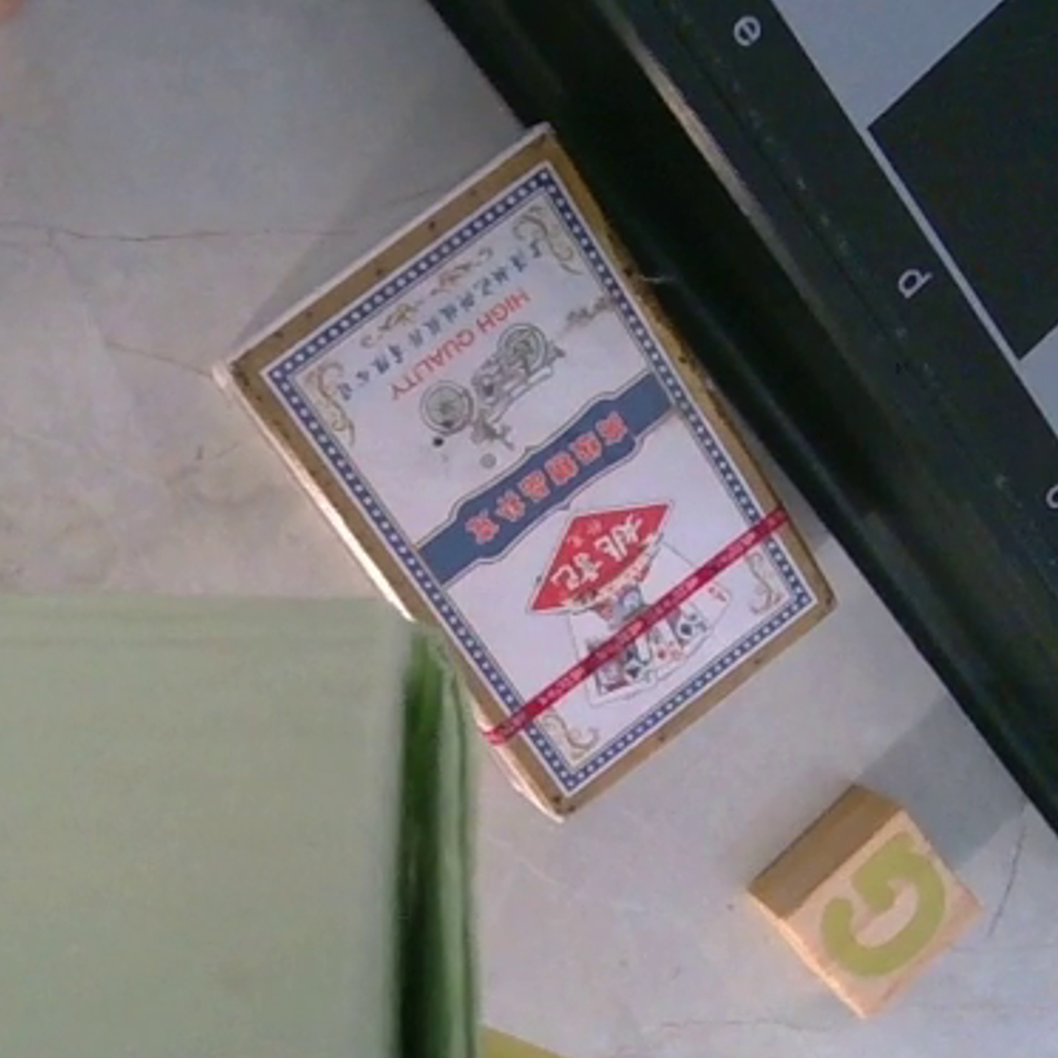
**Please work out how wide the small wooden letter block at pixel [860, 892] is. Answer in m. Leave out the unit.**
0.032

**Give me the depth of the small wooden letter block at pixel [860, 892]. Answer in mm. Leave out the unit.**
199

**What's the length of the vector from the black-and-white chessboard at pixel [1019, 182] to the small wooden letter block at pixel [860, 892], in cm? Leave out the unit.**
11.7

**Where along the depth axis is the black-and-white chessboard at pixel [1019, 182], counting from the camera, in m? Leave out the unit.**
0.150

